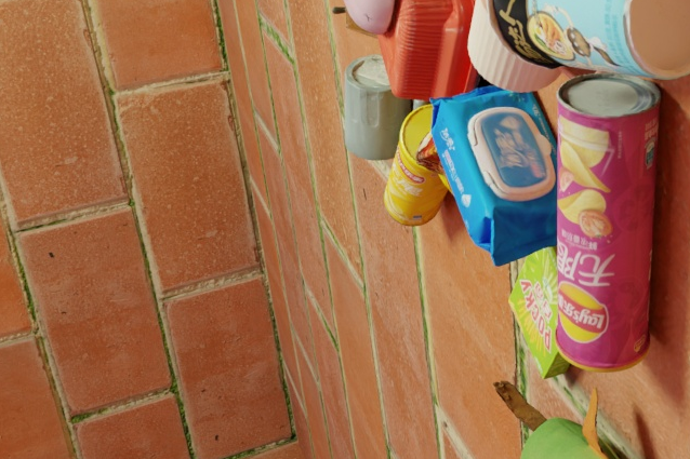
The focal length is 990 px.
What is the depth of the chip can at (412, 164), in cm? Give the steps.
Opposite edges: (431, 104), (399, 223)
True size across the line of sight ~ 13.5 cm
Apparent size = sqrt((431 - 399)**2 + (223 - 104)**2) = 123 px
Distance = focal length * true size / apparent size = 990 * 13.5 / 123 = 108.7 cm
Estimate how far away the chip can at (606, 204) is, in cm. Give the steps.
Opposite edges: (606, 73), (604, 372)
True size across the line of sight ~ 21.1 cm
Apparent size = sqrt((606 - 604)**2 + (372 - 73)**2) = 299 px
Distance = focal length * true size / apparent size = 990 * 21.1 / 299 = 69.9 cm
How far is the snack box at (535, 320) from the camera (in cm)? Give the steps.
Opposite edges: (530, 254), (545, 378)
True size across the line of sight ~ 11.2 cm
Apparent size = sqrt((545 - 530)**2 + (378 - 254)**2) = 125 px
Distance = focal length * true size / apparent size = 990 * 11.2 / 125 = 88.7 cm
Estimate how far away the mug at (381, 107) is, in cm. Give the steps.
Opposite edges: (377, 54), (375, 160)
True size across the line of sight ~ 12.8 cm
Apparent size = sqrt((377 - 375)**2 + (160 - 54)**2) = 106 px
Distance = focal length * true size / apparent size = 990 * 12.8 / 106 = 119.5 cm
